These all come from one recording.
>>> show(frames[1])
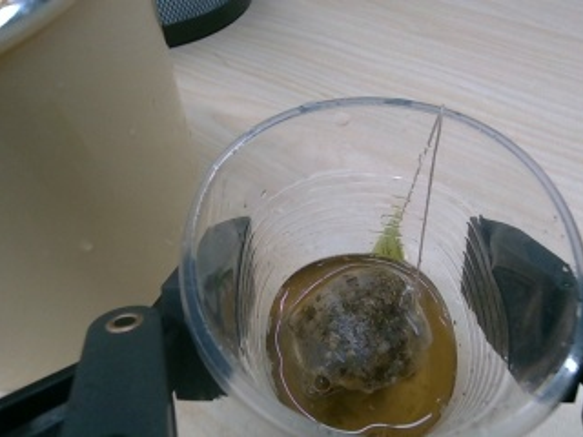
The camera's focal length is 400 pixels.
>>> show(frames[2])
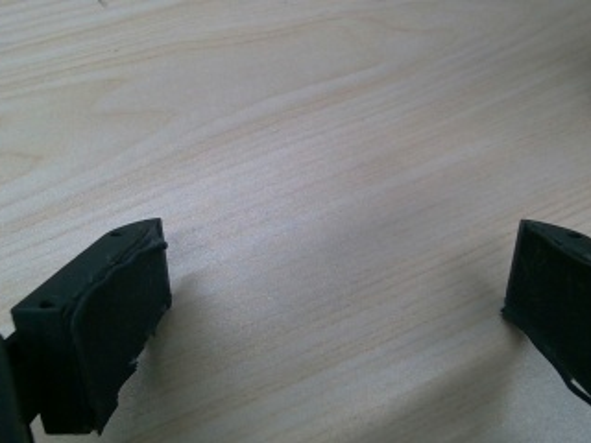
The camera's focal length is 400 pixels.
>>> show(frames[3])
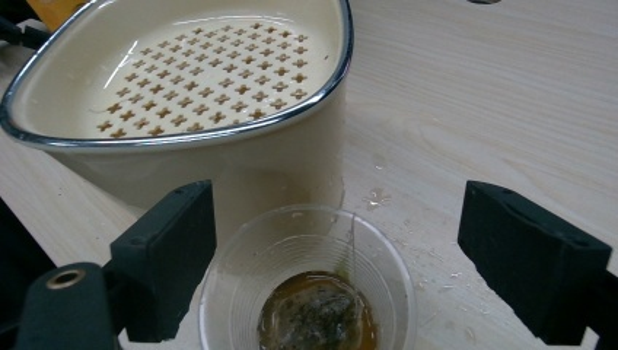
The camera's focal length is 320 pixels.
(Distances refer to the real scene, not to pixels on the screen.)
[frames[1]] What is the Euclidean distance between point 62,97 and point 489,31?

0.338 metres.

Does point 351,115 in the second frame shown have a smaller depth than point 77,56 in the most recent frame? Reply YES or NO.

YES.

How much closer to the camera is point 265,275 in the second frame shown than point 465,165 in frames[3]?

0.138 metres.

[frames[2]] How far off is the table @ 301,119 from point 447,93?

0.051 metres.

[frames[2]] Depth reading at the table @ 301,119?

0.131 metres.

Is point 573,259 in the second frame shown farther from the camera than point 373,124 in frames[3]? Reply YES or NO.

NO.

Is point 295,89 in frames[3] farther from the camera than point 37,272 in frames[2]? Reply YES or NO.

YES.

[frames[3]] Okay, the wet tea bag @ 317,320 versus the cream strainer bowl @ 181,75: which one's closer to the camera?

The wet tea bag.

